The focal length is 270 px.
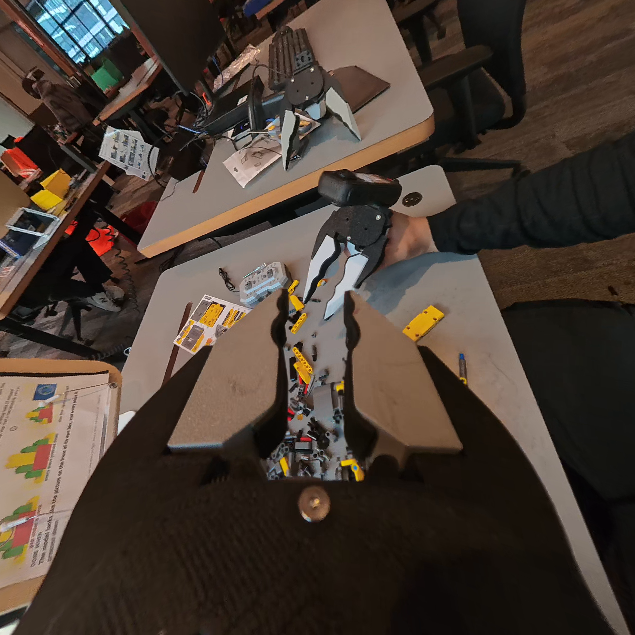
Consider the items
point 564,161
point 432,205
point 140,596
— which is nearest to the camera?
point 140,596

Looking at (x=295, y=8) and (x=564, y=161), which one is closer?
(x=564, y=161)

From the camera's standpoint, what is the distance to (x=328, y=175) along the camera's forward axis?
0.872ft

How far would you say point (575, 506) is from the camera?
0.754 ft

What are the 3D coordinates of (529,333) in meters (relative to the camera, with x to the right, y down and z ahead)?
(0.320, 0.025, 0.402)

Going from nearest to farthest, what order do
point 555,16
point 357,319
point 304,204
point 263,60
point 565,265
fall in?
point 357,319
point 304,204
point 565,265
point 263,60
point 555,16

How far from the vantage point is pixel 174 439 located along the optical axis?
2.54 inches

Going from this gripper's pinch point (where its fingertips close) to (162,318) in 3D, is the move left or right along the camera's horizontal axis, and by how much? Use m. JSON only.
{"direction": "left", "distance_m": 0.383}

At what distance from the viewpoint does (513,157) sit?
1.256 meters

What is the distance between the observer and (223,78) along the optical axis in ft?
3.823

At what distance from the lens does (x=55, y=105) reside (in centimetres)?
351.6

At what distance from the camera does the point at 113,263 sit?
2764 mm

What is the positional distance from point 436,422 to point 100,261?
268.0 cm

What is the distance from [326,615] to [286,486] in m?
0.019

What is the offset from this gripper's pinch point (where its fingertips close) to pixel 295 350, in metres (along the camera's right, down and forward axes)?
(-0.036, 0.067, 0.277)

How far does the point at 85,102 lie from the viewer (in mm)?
3015

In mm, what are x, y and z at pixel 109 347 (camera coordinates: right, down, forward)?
(-1541, 222, 1972)

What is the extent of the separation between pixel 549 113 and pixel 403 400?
1.919 m

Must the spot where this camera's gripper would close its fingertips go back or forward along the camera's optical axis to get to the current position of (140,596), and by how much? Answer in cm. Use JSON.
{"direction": "back", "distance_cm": 11.3}

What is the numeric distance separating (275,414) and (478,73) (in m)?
1.379

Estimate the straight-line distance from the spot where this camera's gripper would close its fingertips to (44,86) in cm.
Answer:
574.6

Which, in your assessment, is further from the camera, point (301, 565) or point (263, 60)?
point (263, 60)

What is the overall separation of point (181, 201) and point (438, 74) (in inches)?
30.40

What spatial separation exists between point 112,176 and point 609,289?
5980 mm

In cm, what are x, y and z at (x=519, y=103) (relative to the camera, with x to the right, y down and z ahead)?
(61.8, -65.6, 81.7)

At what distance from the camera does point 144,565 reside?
0.043 meters

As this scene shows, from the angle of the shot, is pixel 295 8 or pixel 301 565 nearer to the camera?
pixel 301 565
